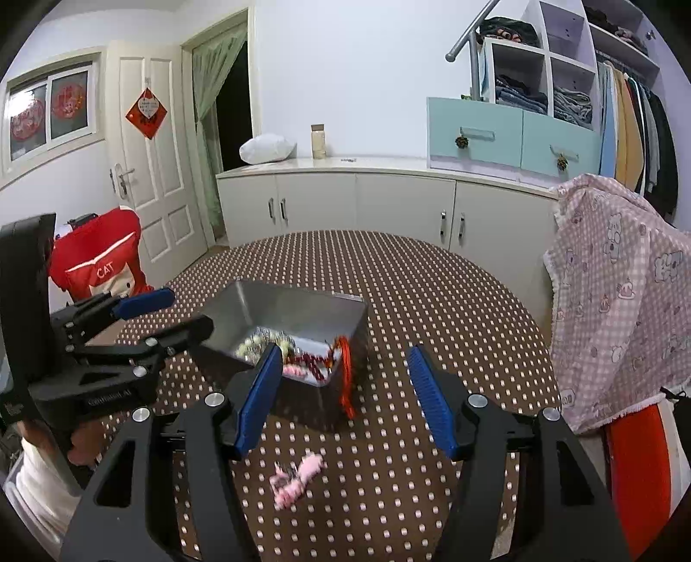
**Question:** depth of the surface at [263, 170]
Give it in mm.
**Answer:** Approx. 1103 millimetres

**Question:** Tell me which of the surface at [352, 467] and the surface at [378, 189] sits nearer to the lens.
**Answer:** The surface at [352, 467]

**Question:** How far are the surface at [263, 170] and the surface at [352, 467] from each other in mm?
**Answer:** Approx. 1202 millimetres

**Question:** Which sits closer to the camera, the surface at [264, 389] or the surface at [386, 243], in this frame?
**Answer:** The surface at [264, 389]

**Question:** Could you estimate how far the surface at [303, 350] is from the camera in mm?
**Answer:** Approx. 258 millimetres

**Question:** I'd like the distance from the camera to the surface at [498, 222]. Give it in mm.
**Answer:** Approx. 832 millimetres

